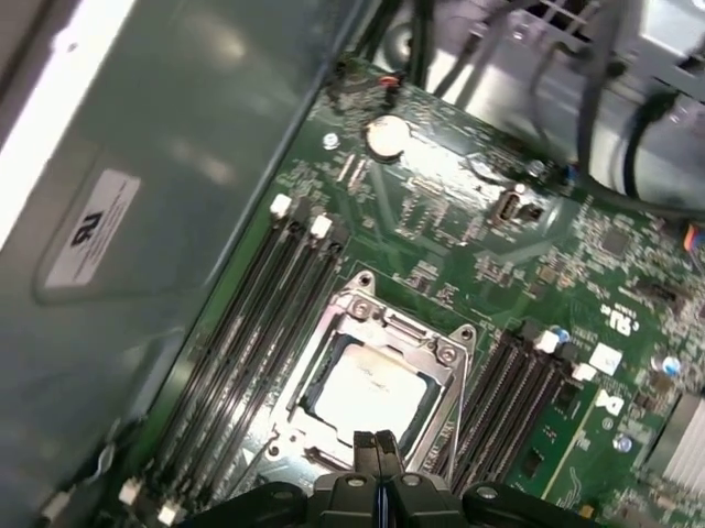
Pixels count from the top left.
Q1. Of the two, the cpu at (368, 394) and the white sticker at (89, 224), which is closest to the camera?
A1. the white sticker

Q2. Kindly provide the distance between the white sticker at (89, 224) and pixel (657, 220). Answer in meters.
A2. 0.239 m

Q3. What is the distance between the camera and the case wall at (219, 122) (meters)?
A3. 0.136 m

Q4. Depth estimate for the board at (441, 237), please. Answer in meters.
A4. 0.212 m

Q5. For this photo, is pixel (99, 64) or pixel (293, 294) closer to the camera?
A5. pixel (99, 64)

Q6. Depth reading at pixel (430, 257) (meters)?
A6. 0.212 m

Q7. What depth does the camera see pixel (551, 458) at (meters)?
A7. 0.184 m

